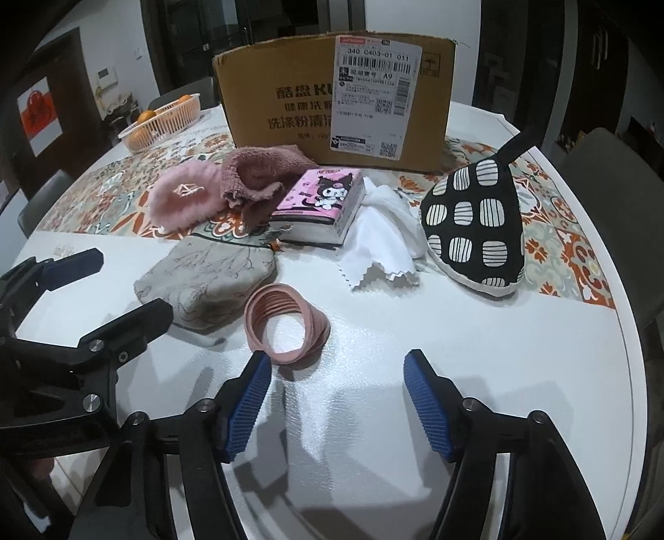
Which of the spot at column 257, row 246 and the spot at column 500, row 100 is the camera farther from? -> It would be the spot at column 500, row 100.
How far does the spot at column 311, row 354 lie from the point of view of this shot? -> The camera is 14.2cm from the spot at column 311, row 354.
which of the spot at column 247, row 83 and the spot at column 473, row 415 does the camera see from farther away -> Probably the spot at column 247, row 83.
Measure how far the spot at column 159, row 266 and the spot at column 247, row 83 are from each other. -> The distance is about 19.2cm.
